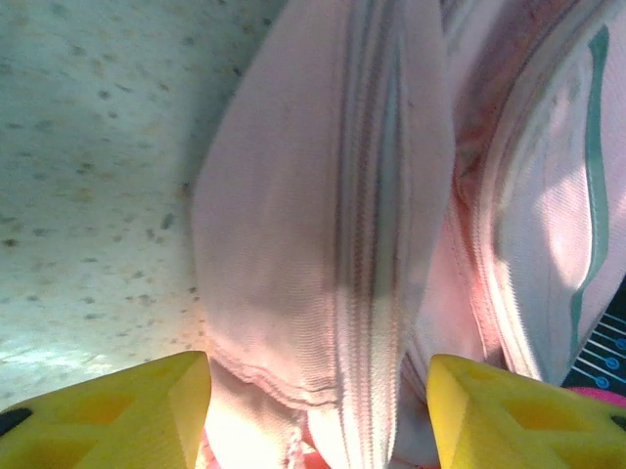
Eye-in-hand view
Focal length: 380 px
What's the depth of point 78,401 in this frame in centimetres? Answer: Approximately 6.8 cm.
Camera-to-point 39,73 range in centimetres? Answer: Around 9.0 cm.
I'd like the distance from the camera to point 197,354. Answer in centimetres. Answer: It's 8.7 cm away.
